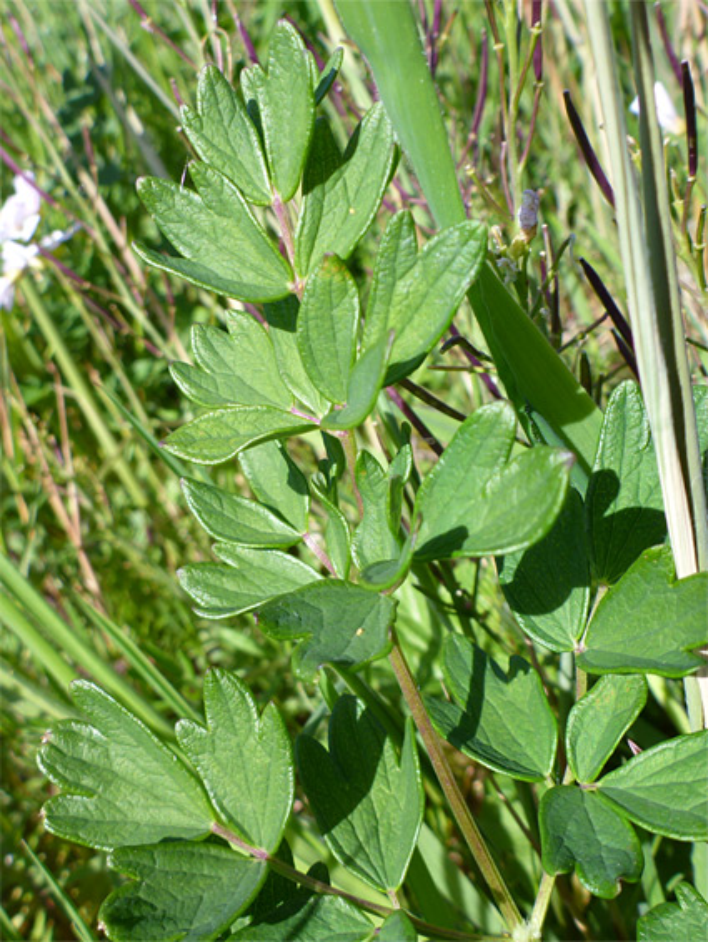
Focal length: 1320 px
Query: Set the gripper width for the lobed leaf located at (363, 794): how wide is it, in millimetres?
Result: roughly 14 millimetres
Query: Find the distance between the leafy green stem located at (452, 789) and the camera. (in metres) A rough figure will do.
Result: roughly 0.16 metres
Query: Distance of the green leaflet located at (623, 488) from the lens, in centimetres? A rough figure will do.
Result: roughly 17 centimetres
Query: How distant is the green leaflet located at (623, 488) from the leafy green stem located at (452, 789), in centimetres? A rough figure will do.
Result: roughly 4 centimetres
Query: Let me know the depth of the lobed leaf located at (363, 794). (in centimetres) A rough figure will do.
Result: roughly 17 centimetres
